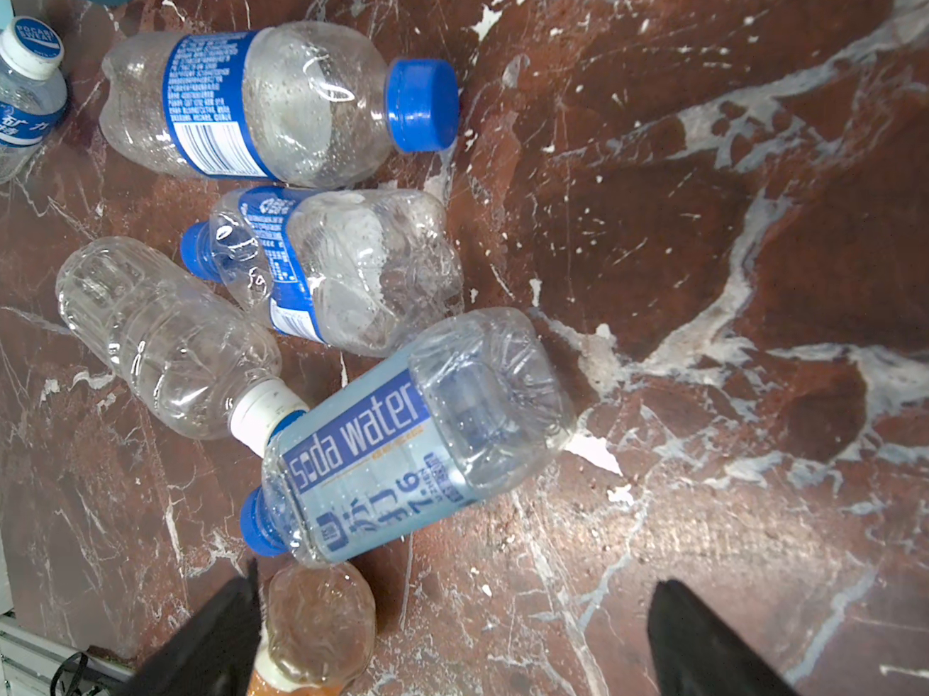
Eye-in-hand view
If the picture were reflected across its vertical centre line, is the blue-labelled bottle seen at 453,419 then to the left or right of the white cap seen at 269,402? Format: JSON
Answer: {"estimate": "left"}
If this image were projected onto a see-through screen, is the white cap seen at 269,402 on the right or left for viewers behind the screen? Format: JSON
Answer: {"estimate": "right"}
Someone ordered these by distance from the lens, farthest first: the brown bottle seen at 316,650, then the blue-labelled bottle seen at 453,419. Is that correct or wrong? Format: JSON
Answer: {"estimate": "correct"}
